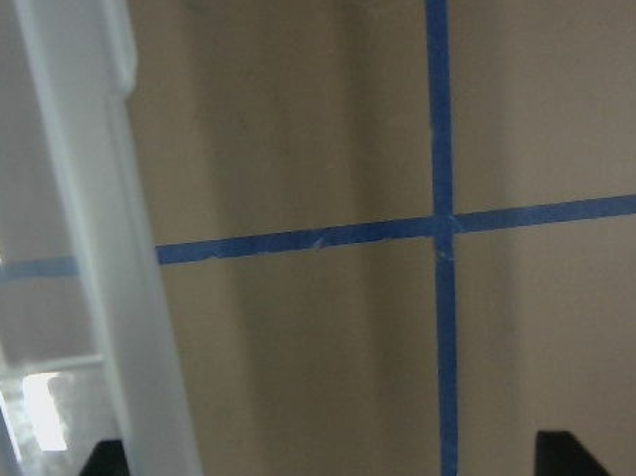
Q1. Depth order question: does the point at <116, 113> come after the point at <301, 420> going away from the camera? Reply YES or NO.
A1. NO

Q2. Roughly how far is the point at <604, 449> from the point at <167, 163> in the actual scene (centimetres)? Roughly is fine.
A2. 29

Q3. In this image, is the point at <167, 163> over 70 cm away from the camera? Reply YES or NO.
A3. NO

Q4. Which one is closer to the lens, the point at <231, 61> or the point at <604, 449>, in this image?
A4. point at <231, 61>

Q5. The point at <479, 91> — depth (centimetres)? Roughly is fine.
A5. 31

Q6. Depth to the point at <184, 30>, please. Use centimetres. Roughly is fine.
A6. 29

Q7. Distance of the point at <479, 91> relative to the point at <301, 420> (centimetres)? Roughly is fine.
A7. 19

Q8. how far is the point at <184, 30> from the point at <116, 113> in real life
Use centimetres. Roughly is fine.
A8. 5

